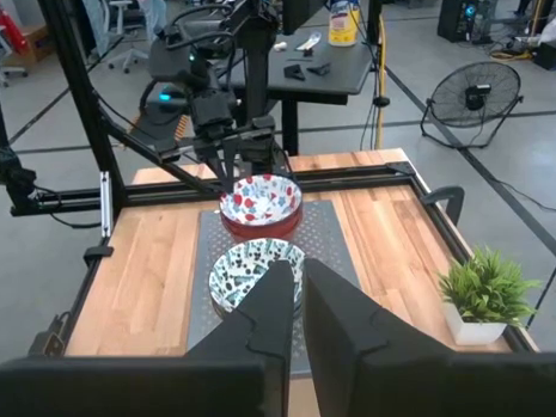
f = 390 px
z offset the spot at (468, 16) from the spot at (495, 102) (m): 1.92
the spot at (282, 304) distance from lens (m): 0.08
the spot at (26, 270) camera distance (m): 1.97
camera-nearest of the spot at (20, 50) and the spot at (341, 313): spot at (341, 313)
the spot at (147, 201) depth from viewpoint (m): 0.96
